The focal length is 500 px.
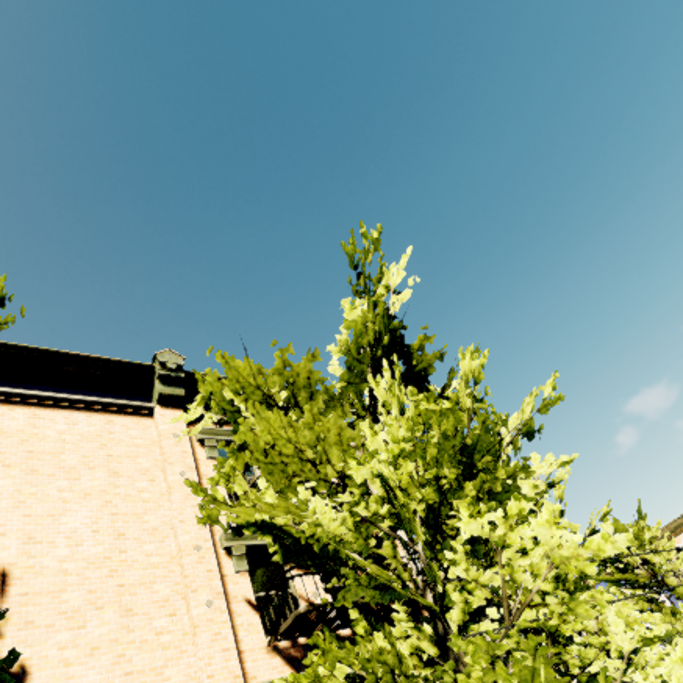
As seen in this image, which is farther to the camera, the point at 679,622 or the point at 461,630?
the point at 679,622

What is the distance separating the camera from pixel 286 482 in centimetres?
735

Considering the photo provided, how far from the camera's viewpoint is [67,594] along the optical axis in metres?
7.84

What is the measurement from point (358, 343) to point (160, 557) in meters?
5.72

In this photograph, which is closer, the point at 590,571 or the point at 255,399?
the point at 590,571

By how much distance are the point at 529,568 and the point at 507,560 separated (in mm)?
213

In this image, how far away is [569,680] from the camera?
409 centimetres

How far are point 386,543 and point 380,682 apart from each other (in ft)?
7.06

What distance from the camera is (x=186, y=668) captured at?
25.7 feet

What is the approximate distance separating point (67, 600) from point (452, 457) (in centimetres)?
678

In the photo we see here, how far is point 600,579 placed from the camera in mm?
21077

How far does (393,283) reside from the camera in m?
9.23

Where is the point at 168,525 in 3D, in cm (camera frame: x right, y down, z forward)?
(-357, 381, 981)

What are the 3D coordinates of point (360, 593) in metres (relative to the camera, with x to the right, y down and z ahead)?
(0.21, 2.87, 5.42)

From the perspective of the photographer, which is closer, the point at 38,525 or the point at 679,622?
the point at 38,525

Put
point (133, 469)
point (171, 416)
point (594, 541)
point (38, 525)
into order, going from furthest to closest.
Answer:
point (171, 416) > point (133, 469) > point (38, 525) > point (594, 541)

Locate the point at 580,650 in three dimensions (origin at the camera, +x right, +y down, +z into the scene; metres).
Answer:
(2.59, 3.37, 5.20)

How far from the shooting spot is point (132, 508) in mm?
9717

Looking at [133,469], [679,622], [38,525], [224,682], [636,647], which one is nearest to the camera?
[636,647]

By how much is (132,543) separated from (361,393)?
5.37m

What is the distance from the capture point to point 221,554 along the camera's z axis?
990cm

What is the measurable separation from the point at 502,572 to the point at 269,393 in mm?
4219

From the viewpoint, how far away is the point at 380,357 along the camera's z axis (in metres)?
8.18
